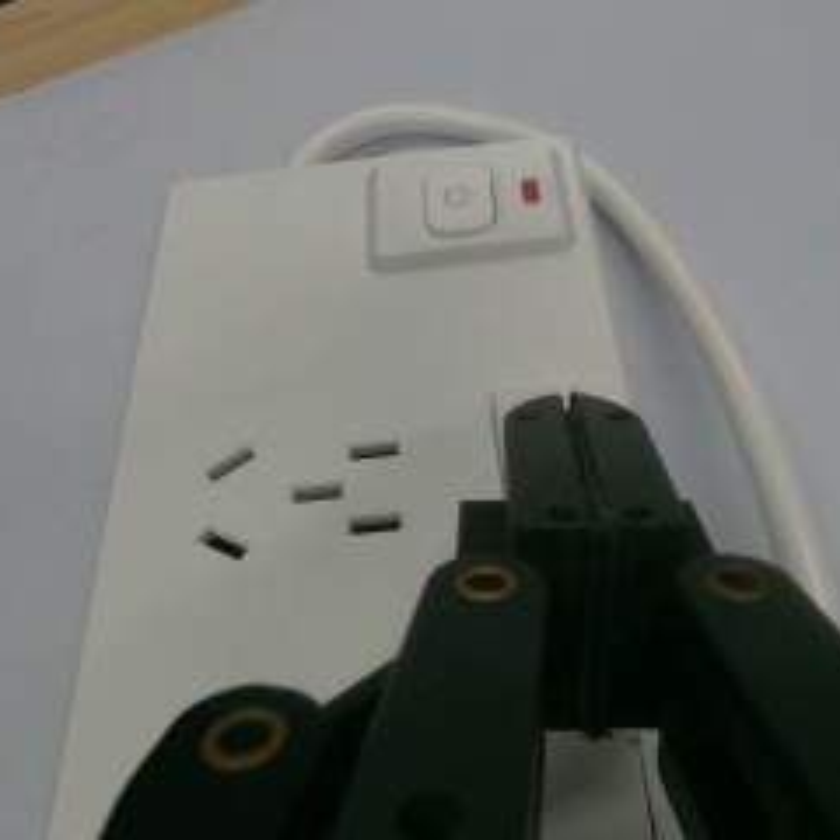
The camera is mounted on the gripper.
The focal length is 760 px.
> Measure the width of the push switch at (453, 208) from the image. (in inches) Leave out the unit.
0.5
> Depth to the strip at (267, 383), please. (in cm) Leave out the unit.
13.1
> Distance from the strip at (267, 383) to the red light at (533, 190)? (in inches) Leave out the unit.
2.4
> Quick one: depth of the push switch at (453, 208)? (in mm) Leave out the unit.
144
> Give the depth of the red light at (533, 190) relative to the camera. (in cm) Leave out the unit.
14.6
